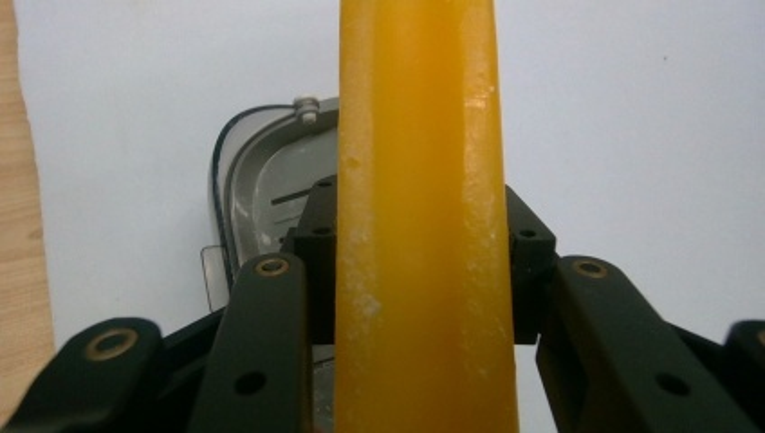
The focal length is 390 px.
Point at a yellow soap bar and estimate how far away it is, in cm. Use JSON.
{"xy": [423, 334], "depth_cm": 7.1}
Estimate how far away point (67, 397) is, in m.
0.05
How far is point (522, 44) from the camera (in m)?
0.23
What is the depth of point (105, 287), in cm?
16.8
